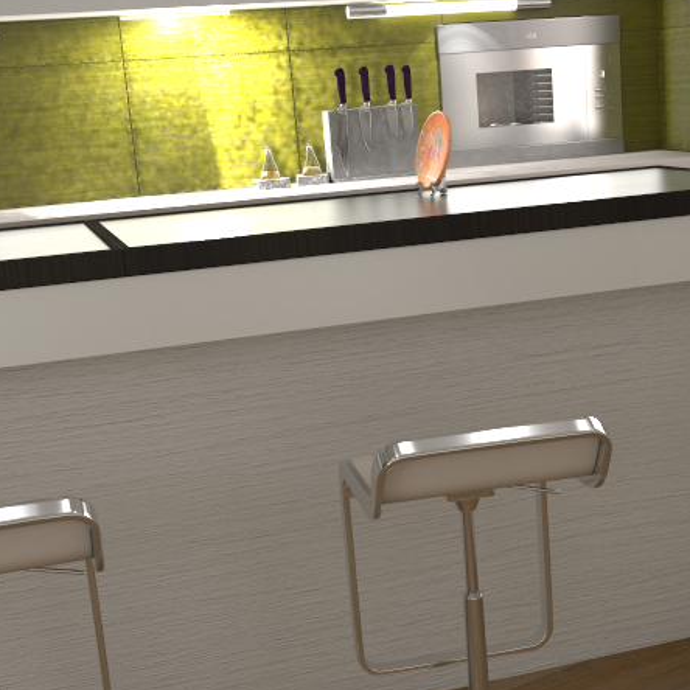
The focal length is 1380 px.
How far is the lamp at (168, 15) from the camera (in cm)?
424.0
